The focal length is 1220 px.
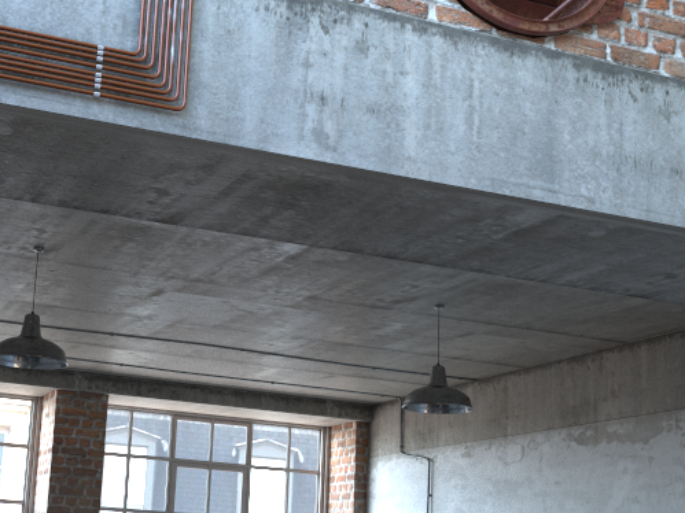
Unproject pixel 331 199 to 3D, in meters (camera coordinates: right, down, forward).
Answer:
(-0.05, -0.23, 5.05)

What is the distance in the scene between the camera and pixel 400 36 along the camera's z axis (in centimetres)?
488

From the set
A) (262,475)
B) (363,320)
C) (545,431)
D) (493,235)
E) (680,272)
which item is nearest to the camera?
(493,235)

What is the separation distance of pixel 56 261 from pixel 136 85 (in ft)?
13.0

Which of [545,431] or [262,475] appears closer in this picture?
[545,431]

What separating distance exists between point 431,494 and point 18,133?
870 cm

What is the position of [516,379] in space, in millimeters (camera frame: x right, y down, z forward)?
(1578, 1126, 11296)

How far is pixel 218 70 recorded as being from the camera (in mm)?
4495

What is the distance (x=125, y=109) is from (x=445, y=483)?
27.9ft

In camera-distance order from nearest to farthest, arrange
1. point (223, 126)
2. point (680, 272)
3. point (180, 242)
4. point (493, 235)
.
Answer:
1. point (223, 126)
2. point (493, 235)
3. point (680, 272)
4. point (180, 242)

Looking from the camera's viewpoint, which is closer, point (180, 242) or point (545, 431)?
point (180, 242)

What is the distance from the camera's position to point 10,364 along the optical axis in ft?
25.2

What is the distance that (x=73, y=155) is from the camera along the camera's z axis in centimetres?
460

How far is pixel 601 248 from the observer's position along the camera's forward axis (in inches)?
223

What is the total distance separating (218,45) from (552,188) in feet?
4.89

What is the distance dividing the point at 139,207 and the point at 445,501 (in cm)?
758

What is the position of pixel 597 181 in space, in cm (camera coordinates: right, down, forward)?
(104, -30, 515)

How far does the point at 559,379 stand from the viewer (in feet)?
35.2

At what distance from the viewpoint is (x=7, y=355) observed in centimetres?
766

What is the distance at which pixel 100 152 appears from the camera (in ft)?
15.0

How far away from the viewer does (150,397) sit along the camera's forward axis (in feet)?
41.5

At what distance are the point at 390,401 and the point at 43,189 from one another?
8790 mm

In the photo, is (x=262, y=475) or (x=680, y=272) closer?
(x=680, y=272)
